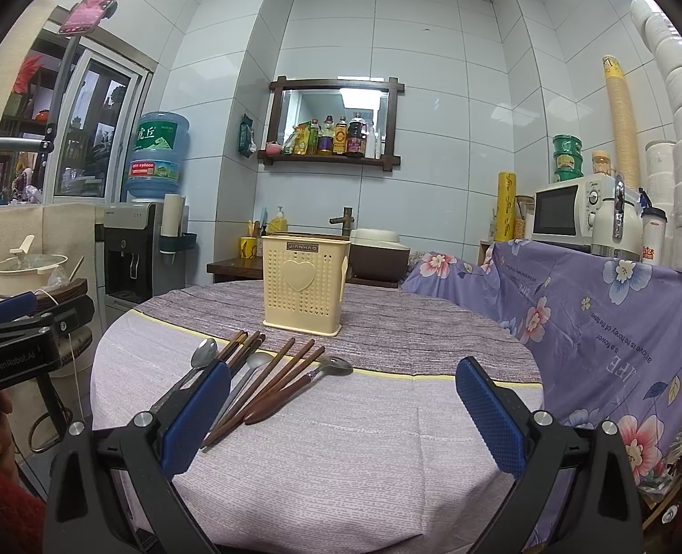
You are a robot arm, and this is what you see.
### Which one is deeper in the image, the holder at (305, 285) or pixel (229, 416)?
The holder at (305, 285).

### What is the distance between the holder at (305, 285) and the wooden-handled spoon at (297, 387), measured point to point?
7.6 in.

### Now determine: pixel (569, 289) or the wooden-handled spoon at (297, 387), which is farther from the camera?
Pixel (569, 289).

